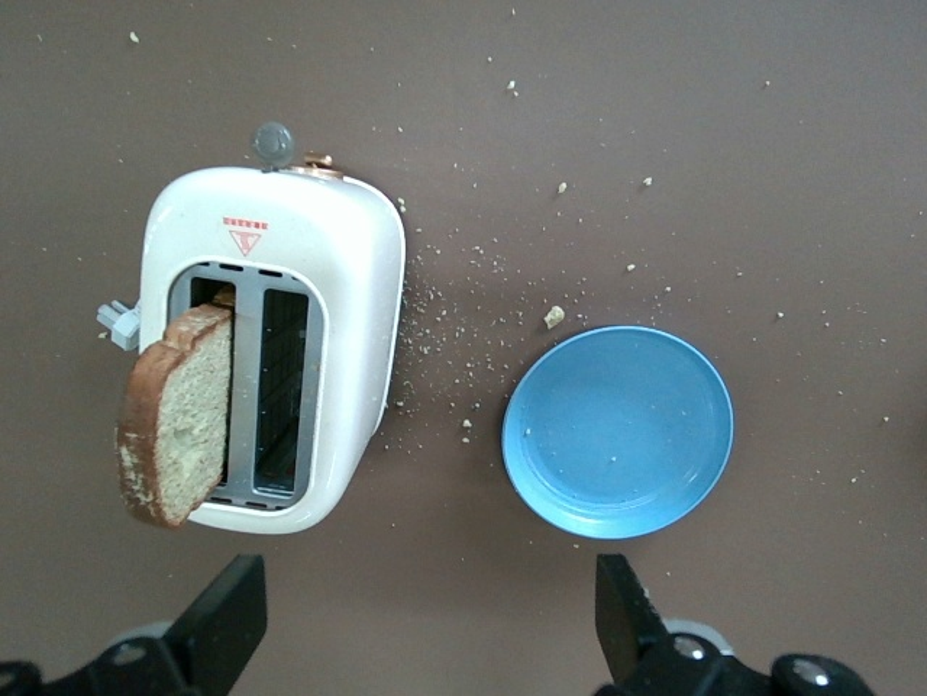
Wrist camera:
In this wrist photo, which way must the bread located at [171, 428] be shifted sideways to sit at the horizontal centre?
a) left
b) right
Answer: b
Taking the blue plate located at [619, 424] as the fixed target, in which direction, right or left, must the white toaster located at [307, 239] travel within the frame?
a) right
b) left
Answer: a
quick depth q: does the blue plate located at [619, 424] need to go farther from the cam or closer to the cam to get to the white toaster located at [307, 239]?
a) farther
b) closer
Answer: b
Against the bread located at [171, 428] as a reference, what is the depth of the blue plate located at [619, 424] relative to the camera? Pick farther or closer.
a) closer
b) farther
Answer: b
